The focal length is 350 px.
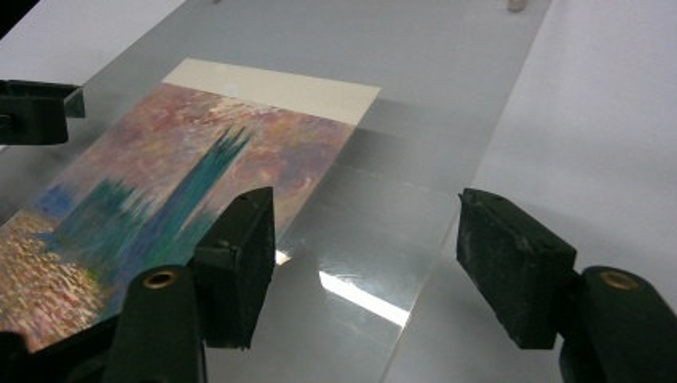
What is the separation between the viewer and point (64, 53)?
12.88 inches

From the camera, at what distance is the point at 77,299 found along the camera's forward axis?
0.12m

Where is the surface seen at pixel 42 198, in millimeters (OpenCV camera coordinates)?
(-137, 4, 160)

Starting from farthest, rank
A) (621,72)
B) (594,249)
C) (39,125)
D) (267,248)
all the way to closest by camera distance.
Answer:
(39,125) → (621,72) → (594,249) → (267,248)

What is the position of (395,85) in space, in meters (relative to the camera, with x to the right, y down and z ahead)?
(0.029, -0.053, 0.174)

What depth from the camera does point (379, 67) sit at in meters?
0.18

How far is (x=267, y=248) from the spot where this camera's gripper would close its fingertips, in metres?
0.04

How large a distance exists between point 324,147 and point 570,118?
3.83 inches

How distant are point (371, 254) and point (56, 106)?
169 millimetres

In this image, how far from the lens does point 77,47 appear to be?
32.5cm

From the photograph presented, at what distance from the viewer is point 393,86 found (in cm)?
17.4

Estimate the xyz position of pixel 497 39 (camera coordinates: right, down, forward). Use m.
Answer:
(0.075, -0.072, 0.163)

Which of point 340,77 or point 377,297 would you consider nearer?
point 377,297

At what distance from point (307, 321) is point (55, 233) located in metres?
0.11

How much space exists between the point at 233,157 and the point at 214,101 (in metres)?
0.04

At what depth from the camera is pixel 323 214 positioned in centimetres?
15.6

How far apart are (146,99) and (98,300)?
0.12 m

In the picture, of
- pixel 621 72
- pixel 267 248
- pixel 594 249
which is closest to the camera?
pixel 267 248

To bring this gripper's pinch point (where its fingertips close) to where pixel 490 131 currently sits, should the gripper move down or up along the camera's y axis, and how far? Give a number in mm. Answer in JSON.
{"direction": "up", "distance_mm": 32}

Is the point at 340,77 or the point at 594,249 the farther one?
the point at 340,77

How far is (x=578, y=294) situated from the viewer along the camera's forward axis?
6.4 centimetres

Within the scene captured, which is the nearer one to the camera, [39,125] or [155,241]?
[155,241]

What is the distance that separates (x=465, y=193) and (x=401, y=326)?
59 millimetres

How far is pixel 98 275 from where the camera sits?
123mm

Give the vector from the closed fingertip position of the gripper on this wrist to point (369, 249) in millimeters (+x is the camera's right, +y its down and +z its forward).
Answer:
(4, 17, 29)

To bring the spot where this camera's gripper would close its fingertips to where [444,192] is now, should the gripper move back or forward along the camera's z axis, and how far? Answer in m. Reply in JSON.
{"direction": "forward", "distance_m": 0.029}

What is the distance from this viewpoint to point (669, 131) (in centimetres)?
12.2
